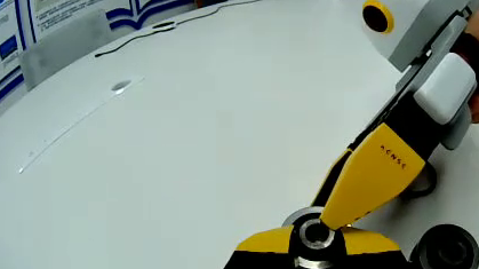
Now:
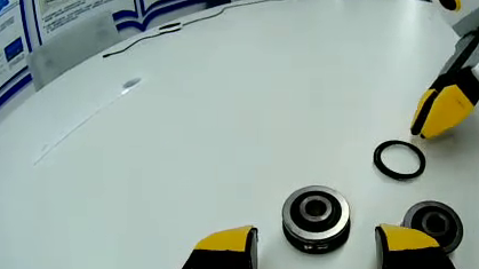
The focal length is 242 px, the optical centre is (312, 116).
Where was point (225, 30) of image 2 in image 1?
[220, 29]
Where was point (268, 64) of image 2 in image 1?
[263, 66]
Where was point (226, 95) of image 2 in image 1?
[219, 100]
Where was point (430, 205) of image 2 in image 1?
[446, 230]
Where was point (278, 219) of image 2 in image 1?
hidden
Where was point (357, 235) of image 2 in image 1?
hidden
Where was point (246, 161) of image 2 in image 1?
[239, 176]
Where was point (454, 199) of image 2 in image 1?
[466, 218]
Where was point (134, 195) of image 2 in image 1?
[119, 211]
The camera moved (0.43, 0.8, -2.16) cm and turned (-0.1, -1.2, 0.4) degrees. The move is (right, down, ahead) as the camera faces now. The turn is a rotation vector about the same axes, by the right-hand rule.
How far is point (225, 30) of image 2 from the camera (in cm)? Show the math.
In image 1: (220, 29)
Lens distortion: too large to triangulate
Estimated depth: about 62.7 cm
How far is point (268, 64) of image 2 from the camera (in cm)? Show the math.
In image 1: (263, 66)
Lens distortion: small
With the camera's turn undone = (263, 66) rotated by (0.1, 1.2, -0.4) degrees = (268, 66)
Disparity in y = 66 - 64 = 2 px, too small to triangulate
Estimated depth: about 38.7 cm
